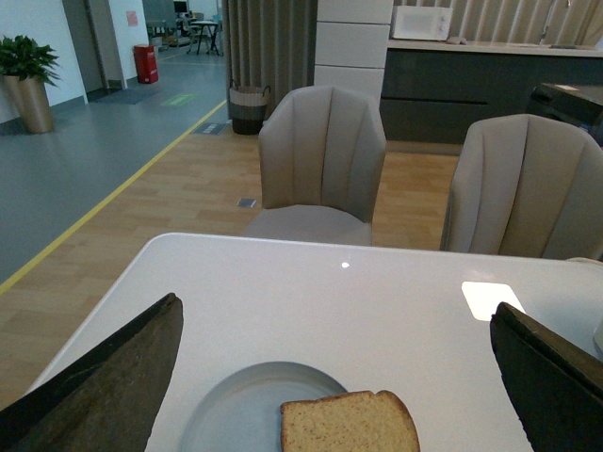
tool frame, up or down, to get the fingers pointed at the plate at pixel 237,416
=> In the end effector's frame, the vertical direction toward the plate at pixel 237,416 is down.
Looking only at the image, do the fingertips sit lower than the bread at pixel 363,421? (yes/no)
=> No.
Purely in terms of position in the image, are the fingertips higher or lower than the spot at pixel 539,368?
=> In the image, the fingertips appear higher than the spot at pixel 539,368.
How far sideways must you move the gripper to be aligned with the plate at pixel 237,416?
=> Should be 8.3 centimeters left.
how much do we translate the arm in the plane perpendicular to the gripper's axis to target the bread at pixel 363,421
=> Translate 5.8 centimeters right and 30.8 centimeters down.
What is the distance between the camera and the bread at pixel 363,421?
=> The camera is 40.1 centimeters from the bread at pixel 363,421.
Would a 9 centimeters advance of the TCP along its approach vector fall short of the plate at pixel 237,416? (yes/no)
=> Yes
